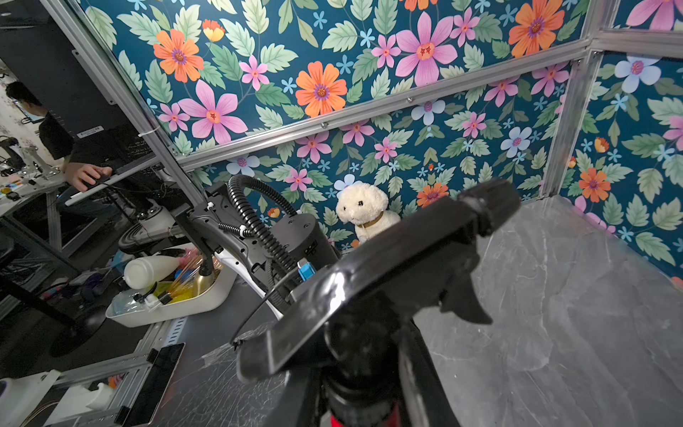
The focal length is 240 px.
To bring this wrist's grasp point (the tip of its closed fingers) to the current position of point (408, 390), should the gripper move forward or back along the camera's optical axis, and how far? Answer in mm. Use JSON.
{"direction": "back", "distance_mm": 29}

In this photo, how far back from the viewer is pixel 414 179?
0.72m

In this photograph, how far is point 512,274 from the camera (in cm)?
59.2

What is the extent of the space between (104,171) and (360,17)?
85.5 centimetres

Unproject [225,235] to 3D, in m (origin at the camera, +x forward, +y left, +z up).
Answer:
(0.337, 0.179, -0.035)

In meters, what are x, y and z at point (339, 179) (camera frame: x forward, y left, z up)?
(0.691, 0.035, 0.077)

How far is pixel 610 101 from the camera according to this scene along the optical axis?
1.801 feet

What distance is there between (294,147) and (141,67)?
33.5cm

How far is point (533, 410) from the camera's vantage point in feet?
1.33

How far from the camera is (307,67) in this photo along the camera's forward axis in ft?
1.72

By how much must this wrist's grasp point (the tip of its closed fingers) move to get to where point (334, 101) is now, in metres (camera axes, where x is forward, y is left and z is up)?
(0.471, 0.043, 0.287)

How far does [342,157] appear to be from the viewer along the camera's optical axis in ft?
2.15

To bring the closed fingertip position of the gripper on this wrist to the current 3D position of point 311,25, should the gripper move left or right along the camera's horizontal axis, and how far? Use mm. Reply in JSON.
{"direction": "left", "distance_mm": 85}

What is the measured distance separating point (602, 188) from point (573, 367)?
437 mm

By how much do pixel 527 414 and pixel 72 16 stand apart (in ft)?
3.33

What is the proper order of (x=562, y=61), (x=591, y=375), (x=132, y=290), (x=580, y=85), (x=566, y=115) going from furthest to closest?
(x=132, y=290)
(x=566, y=115)
(x=580, y=85)
(x=562, y=61)
(x=591, y=375)

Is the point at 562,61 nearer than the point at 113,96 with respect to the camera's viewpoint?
No

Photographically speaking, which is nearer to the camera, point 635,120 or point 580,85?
point 635,120

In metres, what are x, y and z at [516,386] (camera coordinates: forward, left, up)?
(0.433, -0.295, -0.302)

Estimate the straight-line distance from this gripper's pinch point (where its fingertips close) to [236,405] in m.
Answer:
0.60

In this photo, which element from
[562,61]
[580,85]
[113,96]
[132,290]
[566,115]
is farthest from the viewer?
[132,290]

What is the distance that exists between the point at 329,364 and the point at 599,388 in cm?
59.2

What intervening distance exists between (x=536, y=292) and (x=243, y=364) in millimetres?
670

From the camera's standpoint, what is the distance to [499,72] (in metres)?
0.55

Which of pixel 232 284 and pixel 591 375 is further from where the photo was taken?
pixel 232 284

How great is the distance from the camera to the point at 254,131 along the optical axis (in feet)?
1.91

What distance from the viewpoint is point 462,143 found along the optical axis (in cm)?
66.8
